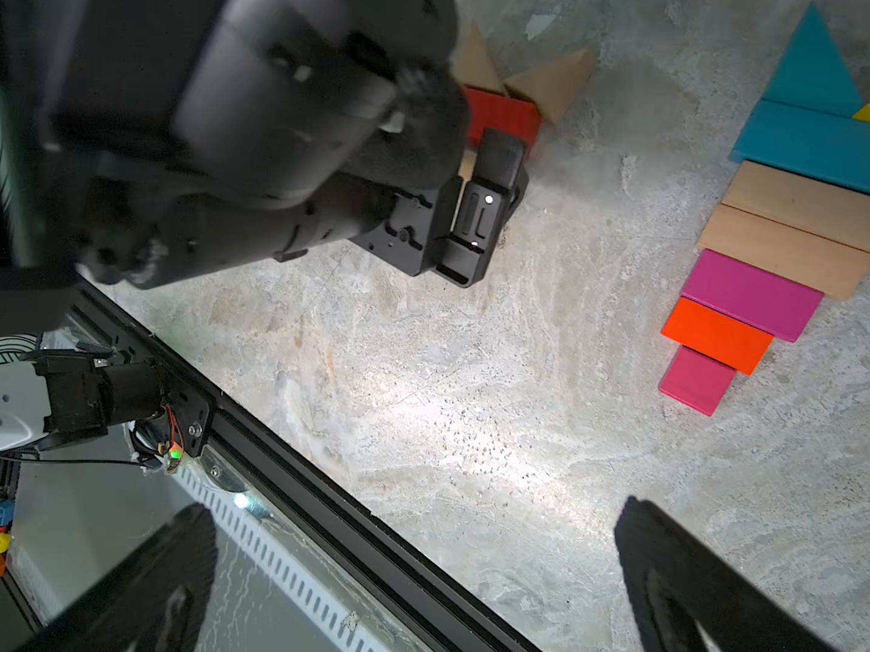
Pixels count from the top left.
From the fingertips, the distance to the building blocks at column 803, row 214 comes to 273 mm.
